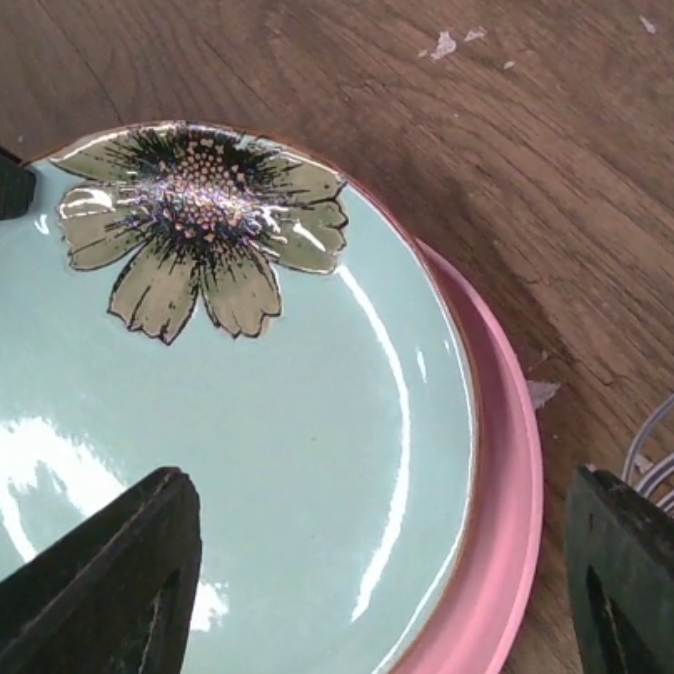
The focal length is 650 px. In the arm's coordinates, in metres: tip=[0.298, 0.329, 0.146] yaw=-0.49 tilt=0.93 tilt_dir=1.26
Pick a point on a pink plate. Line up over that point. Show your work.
Pink plate: at (466, 639)
Spot straight below the gripper: (462, 552)
Offset right in the image ≈ -0.001 m
Offset up in the image ≈ -0.021 m
Image right, in the arm's axes = (cos(yaw), sin(yaw)) = (cos(-0.49), sin(-0.49)) = (0.882, -0.471)
Image up, in the arm's axes = (-sin(yaw), cos(yaw)) = (0.471, 0.882)
Move = offset right · image right + offset up · image up = -0.001 · (0.882, -0.471) + (-0.021) · (0.471, 0.882) = (-0.011, -0.018) m
Target = tip + move = (0.298, 0.329) + (-0.011, -0.018) = (0.287, 0.311) m
Length of the move = √((-0.011)² + (-0.018)²) = 0.021 m
Lined up before moving (within 0.02 m)? 0.021 ≥ 0.02, so no
